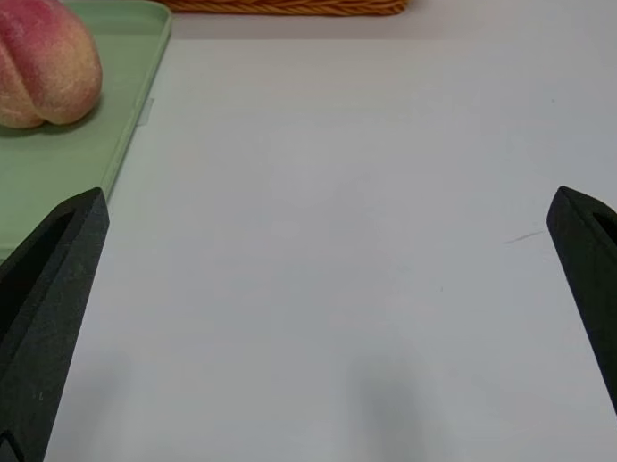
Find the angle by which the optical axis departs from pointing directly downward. 47°.
